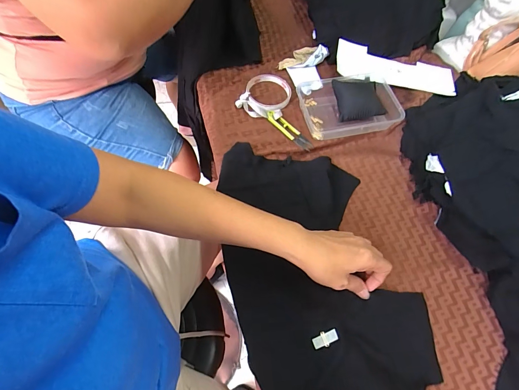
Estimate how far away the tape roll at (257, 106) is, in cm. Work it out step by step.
Edge pixels: (278, 76), (252, 117)
Physical size ≈ 9.1 cm
Apparent size = √((278 - 252)² + (117 - 76)²) = 49 px
Focal length ≈ 300 px
Distance from the camera = focal length · physical size / apparent size = 300 · 9.1 / 49 = 55.7 cm
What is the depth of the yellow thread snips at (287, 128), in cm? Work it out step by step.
Edge pixels: (267, 112), (310, 149)
Physical size ≈ 10.2 cm
Apparent size = √((310 - 267)² + (149 - 112)²) = 57 px
Distance from the camera = focal length · physical size / apparent size = 300 · 10.2 / 57 = 53.7 cm
